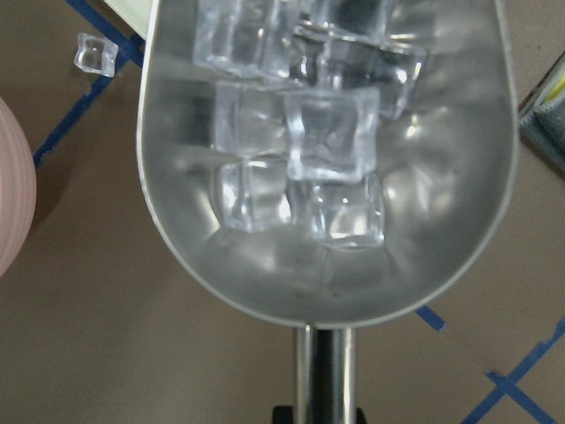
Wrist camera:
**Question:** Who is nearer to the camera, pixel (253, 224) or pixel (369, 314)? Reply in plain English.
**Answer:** The closer one is pixel (369, 314).

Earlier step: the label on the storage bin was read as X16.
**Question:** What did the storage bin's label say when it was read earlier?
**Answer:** The storage bin's label said X16.

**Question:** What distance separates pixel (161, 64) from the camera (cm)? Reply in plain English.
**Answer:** Somewhere near 10.6cm.

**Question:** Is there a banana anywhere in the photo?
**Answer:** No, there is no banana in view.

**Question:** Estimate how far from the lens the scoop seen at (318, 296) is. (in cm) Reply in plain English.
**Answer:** It's about 9.3cm away.

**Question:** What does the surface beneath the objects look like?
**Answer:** It is a plain brownish surface marked with strips of blue.

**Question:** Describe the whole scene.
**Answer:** A shiny metal scoop holding several clear, ice-like cubes fills much of the view above a brown surface with blue strips. Another clear cube lies on the surface at the upper left, and part of a rounded pink object shows at the left edge. A dark grey item is partly visible at the right edge.

